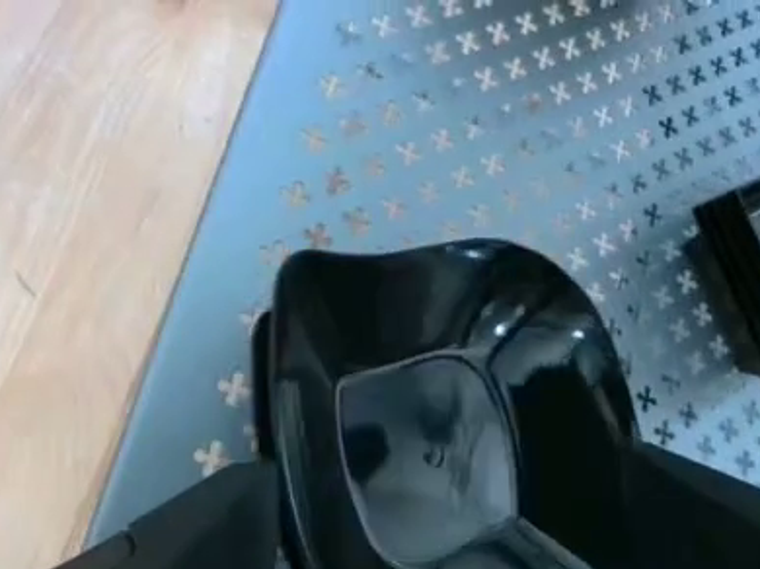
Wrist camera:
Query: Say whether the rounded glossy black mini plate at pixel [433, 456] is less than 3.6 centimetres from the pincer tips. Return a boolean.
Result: True
